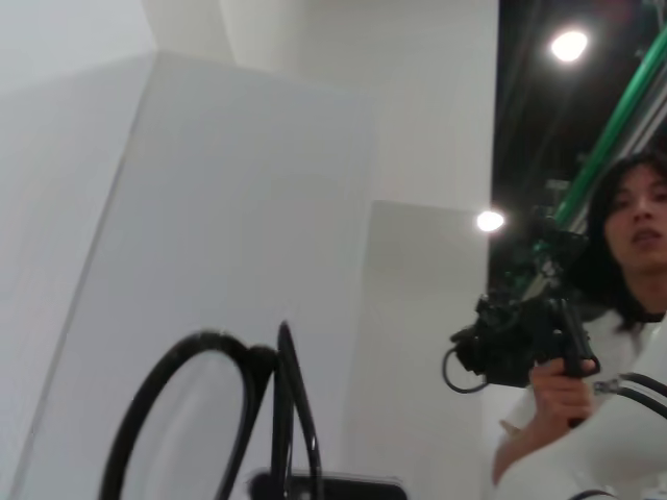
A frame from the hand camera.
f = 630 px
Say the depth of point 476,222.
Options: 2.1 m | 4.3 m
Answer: 2.1 m
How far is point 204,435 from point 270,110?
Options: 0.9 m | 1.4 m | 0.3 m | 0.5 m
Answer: 0.5 m
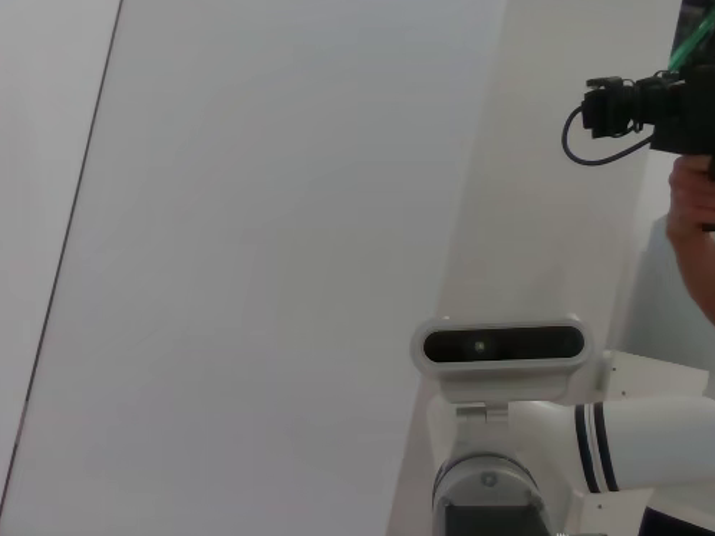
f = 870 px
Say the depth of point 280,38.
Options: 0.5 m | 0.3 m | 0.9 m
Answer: 0.9 m
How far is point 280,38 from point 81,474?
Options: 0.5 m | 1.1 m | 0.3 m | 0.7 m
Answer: 0.5 m
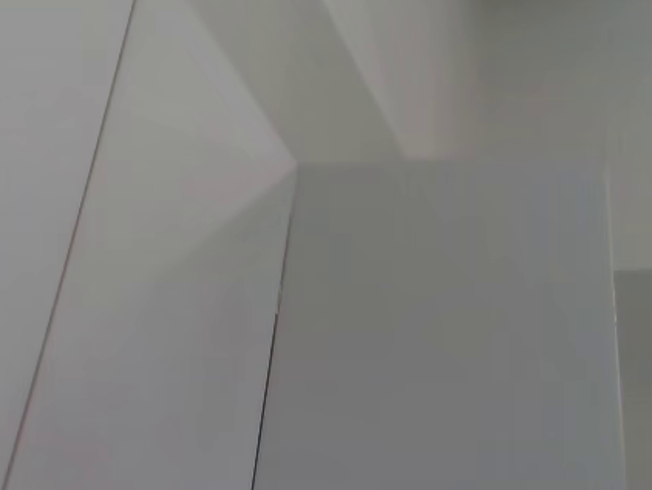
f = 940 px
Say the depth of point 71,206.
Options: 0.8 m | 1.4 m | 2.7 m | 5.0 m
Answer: 0.8 m
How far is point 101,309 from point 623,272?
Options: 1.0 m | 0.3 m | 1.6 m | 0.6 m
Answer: 1.6 m
